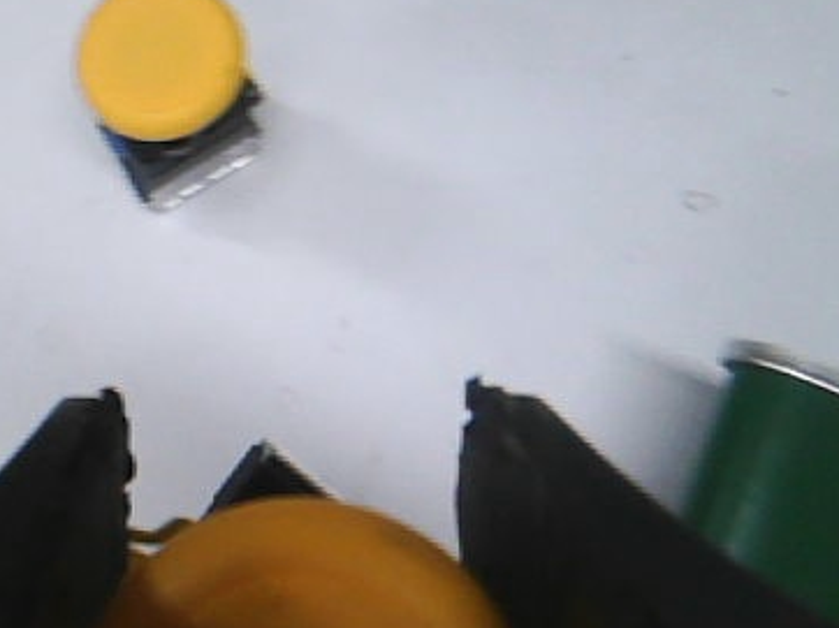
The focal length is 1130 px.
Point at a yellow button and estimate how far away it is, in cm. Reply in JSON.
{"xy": [163, 66], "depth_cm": 25.0}
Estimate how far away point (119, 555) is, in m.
0.121
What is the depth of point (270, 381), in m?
0.310
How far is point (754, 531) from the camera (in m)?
0.235
